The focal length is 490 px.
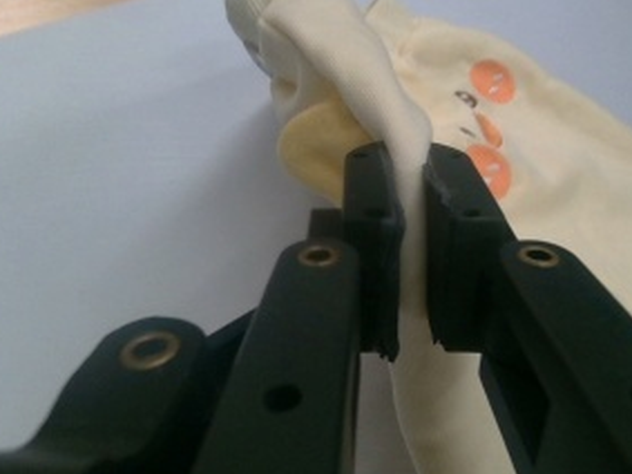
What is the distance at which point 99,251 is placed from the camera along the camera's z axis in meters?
0.20

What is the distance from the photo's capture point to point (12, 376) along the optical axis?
6.88 inches

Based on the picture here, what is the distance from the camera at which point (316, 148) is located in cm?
13.5

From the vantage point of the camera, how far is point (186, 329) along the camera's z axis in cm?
7.0

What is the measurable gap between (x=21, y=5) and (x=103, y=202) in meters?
0.15

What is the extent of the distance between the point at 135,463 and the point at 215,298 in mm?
152

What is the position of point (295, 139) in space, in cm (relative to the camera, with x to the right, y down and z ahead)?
(-0.5, -2.7, 13.6)

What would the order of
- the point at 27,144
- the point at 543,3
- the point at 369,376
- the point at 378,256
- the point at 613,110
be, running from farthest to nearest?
the point at 543,3
the point at 613,110
the point at 27,144
the point at 369,376
the point at 378,256

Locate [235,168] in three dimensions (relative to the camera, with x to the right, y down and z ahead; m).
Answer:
(-0.037, -0.032, 0.234)

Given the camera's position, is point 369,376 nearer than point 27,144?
Yes

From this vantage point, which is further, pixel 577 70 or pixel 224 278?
pixel 577 70

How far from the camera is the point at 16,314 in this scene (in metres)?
0.18

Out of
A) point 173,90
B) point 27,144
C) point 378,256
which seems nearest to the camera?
point 378,256

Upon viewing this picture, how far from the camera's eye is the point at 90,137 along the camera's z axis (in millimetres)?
226

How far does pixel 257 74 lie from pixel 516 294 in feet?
0.74

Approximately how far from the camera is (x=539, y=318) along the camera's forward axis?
0.208 feet

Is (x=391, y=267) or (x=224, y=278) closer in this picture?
(x=391, y=267)

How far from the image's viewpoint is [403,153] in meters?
0.11

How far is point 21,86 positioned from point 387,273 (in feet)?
0.71

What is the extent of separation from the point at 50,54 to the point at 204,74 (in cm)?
7.0

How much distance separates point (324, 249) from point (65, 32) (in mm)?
234

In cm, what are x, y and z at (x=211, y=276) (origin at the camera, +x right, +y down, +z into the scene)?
(-4.3, 1.6, 20.6)

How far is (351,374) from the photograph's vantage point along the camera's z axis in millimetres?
60
